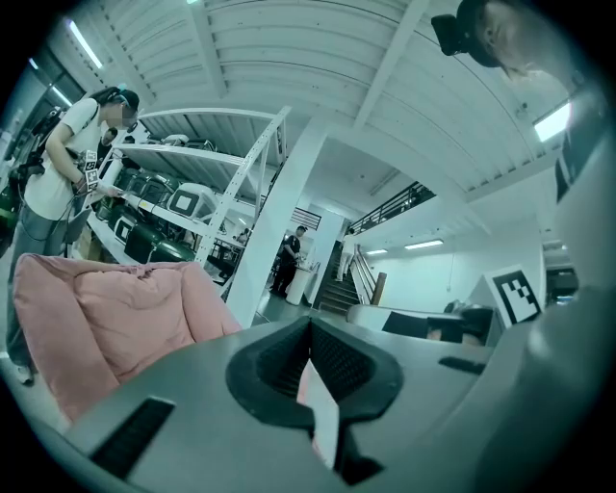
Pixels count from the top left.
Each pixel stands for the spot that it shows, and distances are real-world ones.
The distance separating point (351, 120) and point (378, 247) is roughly 188.1 in.
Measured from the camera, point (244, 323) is 42.0 in away.
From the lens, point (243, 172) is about 27.8 in away.
